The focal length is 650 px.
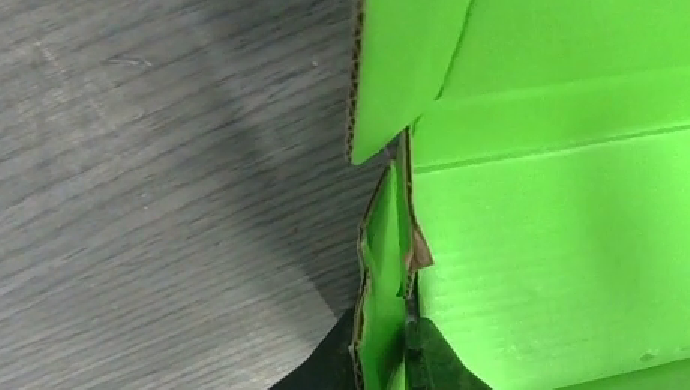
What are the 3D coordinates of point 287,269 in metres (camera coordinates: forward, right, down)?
(0.138, -0.012, 0.016)

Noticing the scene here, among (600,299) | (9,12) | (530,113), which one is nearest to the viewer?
(9,12)

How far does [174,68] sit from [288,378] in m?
0.055

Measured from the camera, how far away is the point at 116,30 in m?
0.108

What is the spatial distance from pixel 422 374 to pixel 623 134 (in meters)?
0.070

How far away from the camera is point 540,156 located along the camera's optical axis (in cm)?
13.2

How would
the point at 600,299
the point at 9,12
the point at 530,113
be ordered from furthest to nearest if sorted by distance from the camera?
the point at 600,299 > the point at 530,113 > the point at 9,12

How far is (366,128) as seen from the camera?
11.1 centimetres

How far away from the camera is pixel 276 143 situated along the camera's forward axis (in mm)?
122

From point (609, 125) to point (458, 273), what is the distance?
0.147 feet

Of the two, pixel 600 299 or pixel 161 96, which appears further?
pixel 600 299

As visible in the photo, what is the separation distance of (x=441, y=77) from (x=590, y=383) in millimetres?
97

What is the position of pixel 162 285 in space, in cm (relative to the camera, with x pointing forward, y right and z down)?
(13.5, -3.7, 1.9)

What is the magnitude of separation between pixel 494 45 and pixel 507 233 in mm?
43

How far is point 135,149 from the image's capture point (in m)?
0.119

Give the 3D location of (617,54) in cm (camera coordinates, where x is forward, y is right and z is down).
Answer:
(12.0, 5.1, -2.6)

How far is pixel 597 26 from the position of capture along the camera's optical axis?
11.7 centimetres

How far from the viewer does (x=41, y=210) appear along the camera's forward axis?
0.122 m

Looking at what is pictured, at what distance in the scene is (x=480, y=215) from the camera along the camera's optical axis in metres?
0.137

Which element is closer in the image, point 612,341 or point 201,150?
point 201,150

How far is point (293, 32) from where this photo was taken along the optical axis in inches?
4.41

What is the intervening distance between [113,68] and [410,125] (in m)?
0.052
